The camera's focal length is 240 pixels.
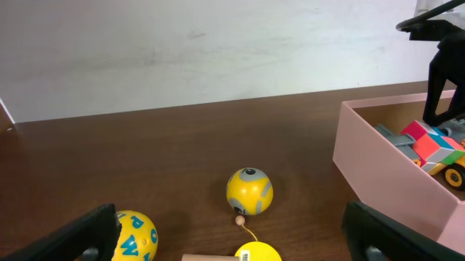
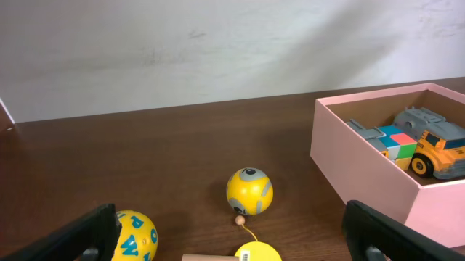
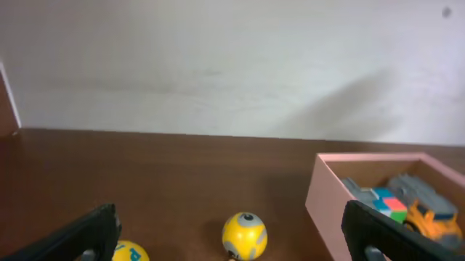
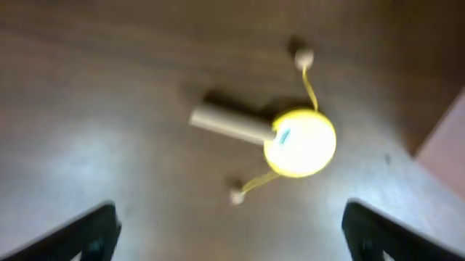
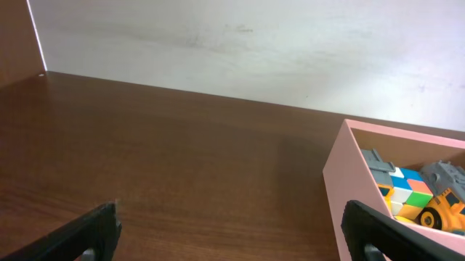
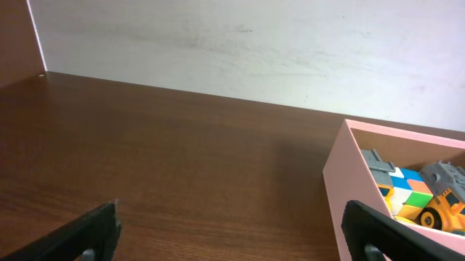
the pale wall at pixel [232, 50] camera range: 0.56 metres
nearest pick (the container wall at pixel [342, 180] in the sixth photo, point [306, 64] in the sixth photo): The container wall at pixel [342, 180] in the sixth photo
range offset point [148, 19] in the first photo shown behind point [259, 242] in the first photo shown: 0.27 metres
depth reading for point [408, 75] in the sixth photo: 0.56 metres
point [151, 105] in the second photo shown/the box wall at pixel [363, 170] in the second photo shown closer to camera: The box wall at pixel [363, 170] in the second photo shown
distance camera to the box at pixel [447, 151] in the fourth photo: 0.16 metres
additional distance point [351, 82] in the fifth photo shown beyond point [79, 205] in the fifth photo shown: 0.29 metres
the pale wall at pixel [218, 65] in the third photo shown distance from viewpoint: 0.57 metres
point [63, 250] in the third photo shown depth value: 0.07 metres
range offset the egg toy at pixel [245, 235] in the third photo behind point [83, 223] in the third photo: 0.20 metres
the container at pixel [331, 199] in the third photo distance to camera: 0.32 metres
